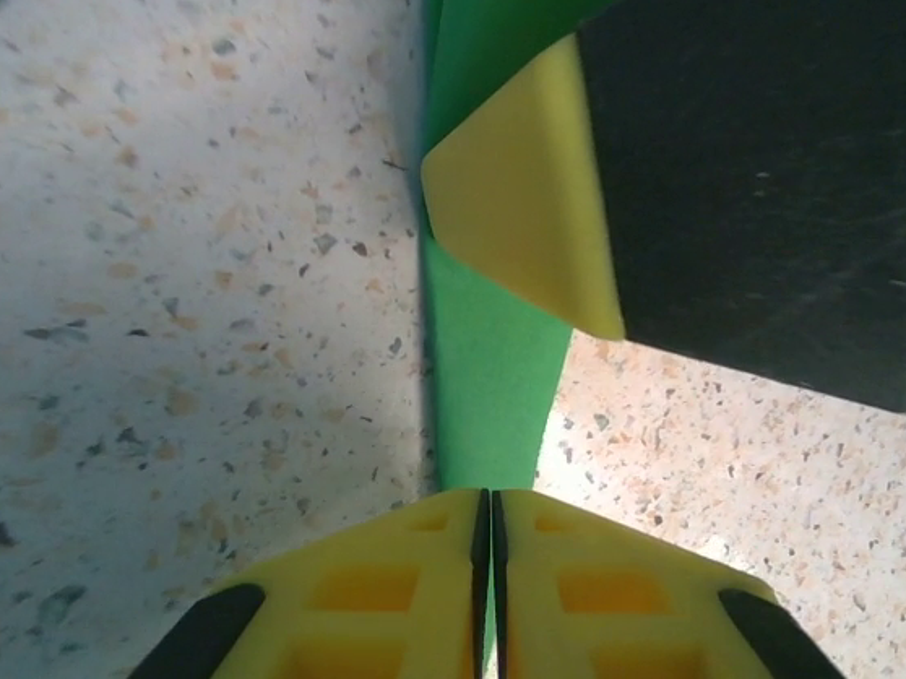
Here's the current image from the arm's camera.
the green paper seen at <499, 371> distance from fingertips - 2.7 cm
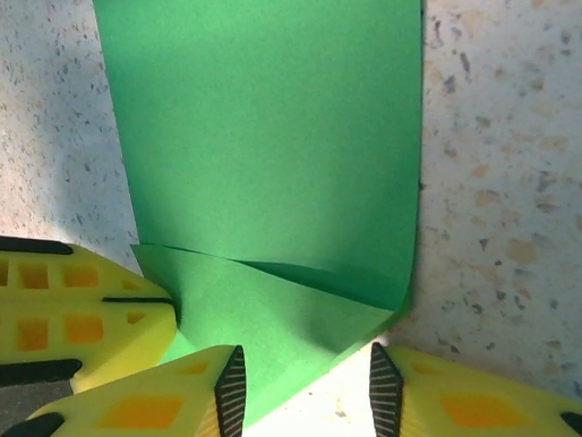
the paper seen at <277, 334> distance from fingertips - 2.1 cm
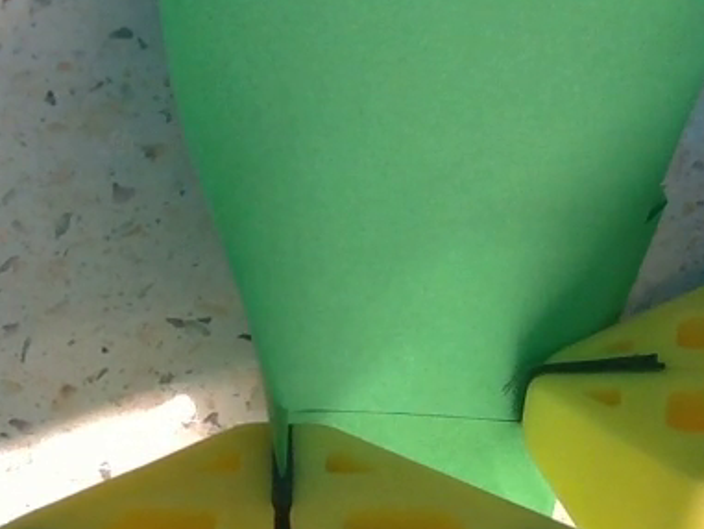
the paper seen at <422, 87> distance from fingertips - 5.8 cm
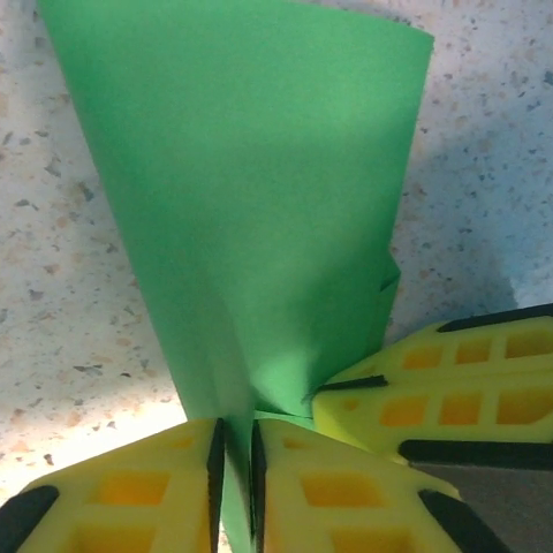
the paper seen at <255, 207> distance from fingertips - 5.4 cm
